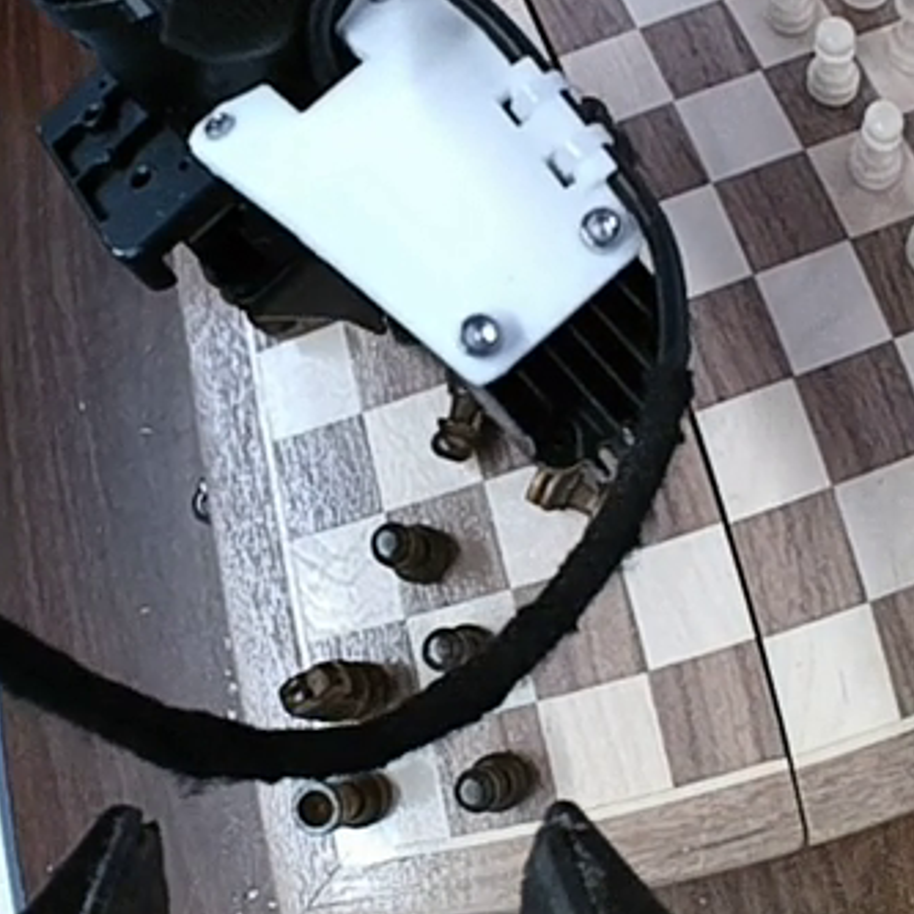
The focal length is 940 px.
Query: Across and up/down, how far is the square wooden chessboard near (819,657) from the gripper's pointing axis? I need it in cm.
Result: 11.8 cm to the right; 6.0 cm down.
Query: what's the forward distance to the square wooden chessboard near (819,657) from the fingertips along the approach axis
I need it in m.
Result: 0.088 m.
